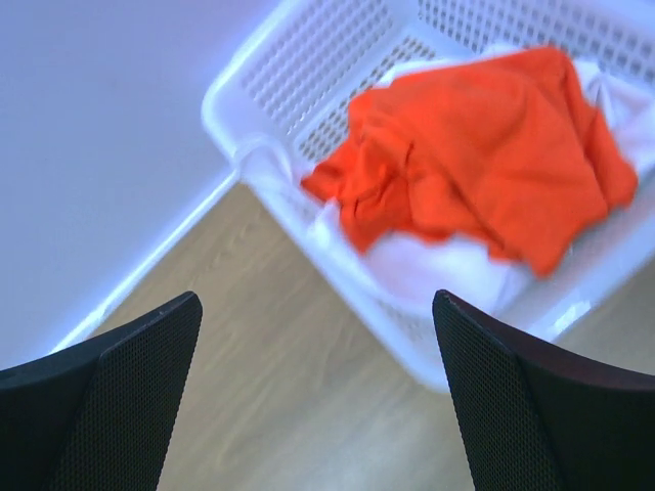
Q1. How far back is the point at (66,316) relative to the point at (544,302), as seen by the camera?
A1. about 0.246 m

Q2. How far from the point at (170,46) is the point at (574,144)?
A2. about 0.328 m

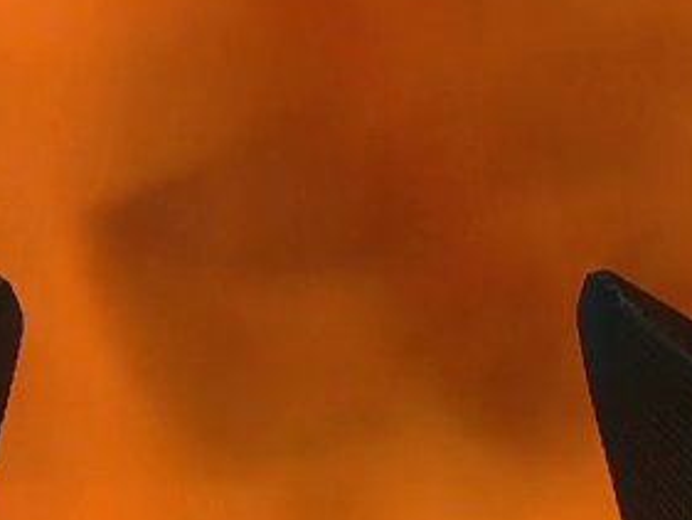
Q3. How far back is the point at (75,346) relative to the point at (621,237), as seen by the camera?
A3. about 0.027 m

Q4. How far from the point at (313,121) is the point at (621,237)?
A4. about 0.050 m

